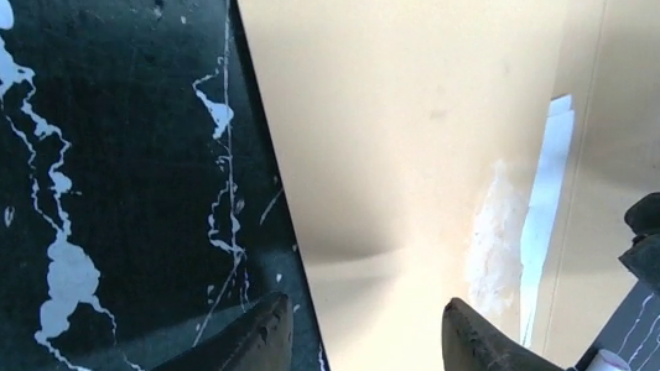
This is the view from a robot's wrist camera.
Q1. Need to know: does aligning with the envelope at (410, 32) require a leftward move of the jaws? (yes/no)
A1. No.

Q2. Along the approach vector, what's the offset from the TCP to the envelope at (410, 32)?
A2. 1.5 inches from the fingertips.

